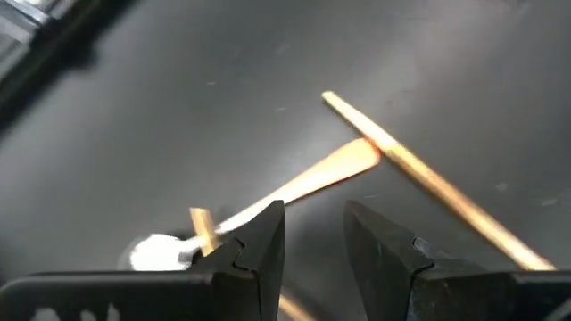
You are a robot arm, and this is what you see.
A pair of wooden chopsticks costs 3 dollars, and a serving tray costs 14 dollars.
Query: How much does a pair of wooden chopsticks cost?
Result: A pair of wooden chopsticks costs 3 dollars.
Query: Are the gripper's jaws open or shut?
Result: Slightly open
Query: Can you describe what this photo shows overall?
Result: A black two-fingered gripper is held over a dark, smooth surface. On the surface are a spoon-like utensil with an orange-tan handle and a bright, shiny end, and thin sticks that look like light wood. The picture is somewhat blurry.
Query: Camera distance of the spoon located at (307, 182)? In centimetres, please. Roughly is fine.
Result: 15
Query: How far apart, point to point, are the spoon located at (307, 182) and the point located at (419, 174)? In centimetres, please. Roughly is fine.
Result: 6
Query: distance camera the point located at (419, 174)
In centimetres, please. Roughly is fine.
Result: 15
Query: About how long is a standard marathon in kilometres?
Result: A standard marathon is about 42 kilometres long.
Query: What's the length of the vector from the spot at pixel (150, 136) to the spot at pixel (21, 17)? In centimetres, please. Roughly is fine.
Result: 11
